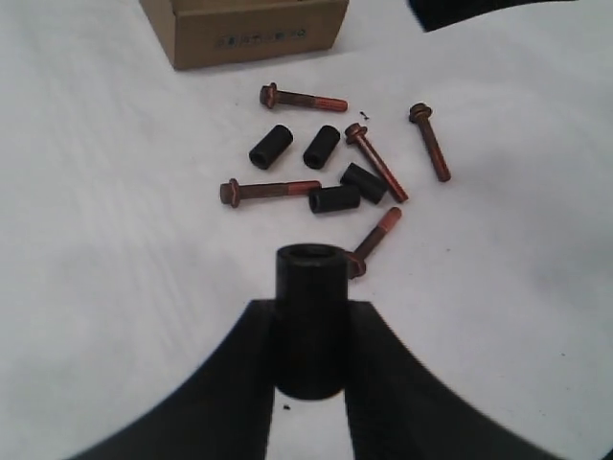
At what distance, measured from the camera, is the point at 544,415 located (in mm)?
308

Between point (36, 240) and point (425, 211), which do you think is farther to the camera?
point (425, 211)

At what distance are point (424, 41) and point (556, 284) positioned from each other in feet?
0.891

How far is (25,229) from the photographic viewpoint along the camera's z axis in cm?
28.6

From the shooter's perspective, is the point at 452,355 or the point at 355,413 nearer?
the point at 355,413

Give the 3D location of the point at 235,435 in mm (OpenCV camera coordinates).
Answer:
(-10, 30, 64)

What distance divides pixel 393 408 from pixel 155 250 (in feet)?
0.832

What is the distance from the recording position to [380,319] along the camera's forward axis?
105 mm

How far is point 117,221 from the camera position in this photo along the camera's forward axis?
304mm

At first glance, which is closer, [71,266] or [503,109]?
[71,266]

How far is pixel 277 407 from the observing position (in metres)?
0.268

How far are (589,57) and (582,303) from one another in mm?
309

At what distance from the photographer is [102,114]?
348 mm

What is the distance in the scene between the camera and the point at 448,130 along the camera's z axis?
0.435m

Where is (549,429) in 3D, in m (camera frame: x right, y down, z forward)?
(0.154, 0.140, 0.303)

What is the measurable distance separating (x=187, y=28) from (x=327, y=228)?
0.179 m

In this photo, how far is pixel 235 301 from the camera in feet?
0.970
